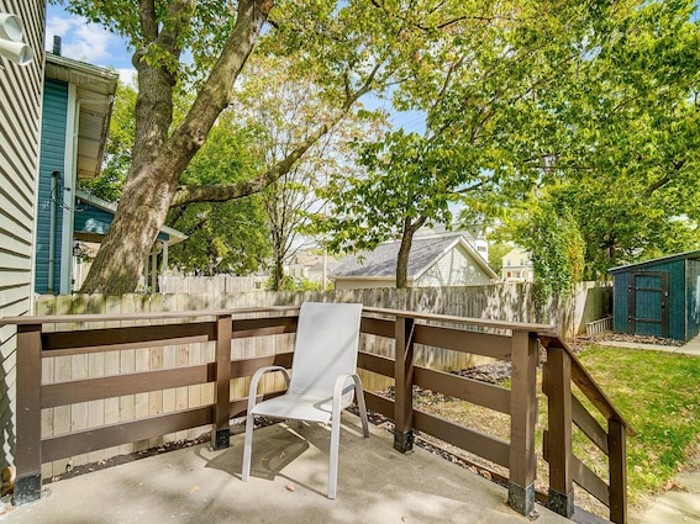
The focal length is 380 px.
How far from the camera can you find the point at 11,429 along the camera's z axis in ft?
7.77

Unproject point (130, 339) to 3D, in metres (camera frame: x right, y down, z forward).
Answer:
(-1.41, 0.50, 2.54)

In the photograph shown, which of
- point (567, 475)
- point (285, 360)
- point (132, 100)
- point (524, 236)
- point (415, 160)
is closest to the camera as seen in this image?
point (567, 475)

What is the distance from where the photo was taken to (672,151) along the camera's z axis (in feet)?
22.0

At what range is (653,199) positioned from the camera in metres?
10.5

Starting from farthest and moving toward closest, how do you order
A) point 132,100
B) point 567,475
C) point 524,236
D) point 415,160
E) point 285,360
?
1. point 132,100
2. point 524,236
3. point 415,160
4. point 285,360
5. point 567,475

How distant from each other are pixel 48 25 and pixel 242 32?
2.43m

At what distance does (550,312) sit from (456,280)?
24.1 feet

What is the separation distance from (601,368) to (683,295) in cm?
418

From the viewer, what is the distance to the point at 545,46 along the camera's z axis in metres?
5.77

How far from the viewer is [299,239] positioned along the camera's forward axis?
14.8m

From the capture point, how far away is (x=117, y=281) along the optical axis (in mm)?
3624

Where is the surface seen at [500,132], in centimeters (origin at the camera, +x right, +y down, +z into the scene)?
(252, -216, 631)

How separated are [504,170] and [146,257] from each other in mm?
4809

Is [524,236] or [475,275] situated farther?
[475,275]

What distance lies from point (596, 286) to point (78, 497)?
11.8 meters

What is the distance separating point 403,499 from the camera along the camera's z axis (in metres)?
2.15

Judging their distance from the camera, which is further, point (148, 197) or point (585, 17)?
point (585, 17)

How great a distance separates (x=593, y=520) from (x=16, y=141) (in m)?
3.92

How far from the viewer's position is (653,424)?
408cm

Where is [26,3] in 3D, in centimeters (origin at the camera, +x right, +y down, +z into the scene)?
(-197, -158, 244)

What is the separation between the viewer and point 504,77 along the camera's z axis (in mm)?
5906

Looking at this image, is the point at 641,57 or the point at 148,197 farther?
the point at 641,57
